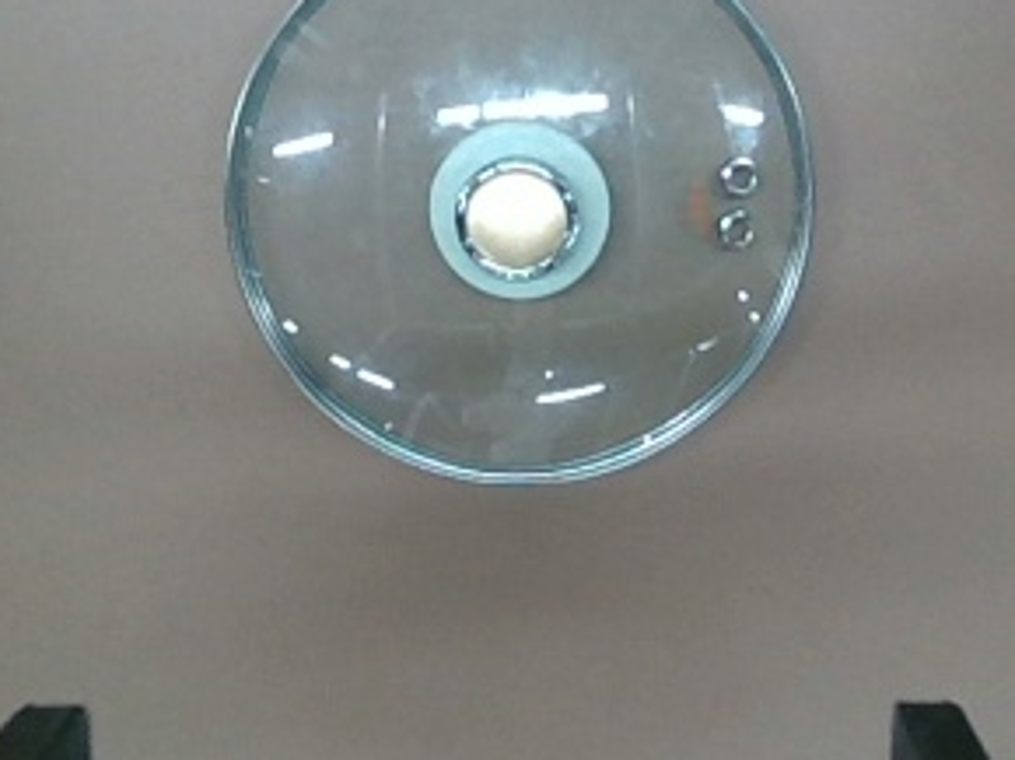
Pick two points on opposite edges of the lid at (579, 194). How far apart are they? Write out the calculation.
Physical size ≈ 23.9 cm
Edge pixels: (229, 194), (810, 194)
Apparent size = 810 − 229 = 581 px
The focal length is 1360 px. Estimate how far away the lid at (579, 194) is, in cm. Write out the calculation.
Distance = focal length × physical size / apparent size = 1360 × 23.9 / 581 = 55.9 cm
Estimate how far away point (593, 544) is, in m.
0.58
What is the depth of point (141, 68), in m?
0.55
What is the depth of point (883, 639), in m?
0.59
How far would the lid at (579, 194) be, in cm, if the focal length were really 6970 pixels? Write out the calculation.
Distance = focal length × physical size / apparent size = 6970 × 23.9 / 581 = 286.7 cm
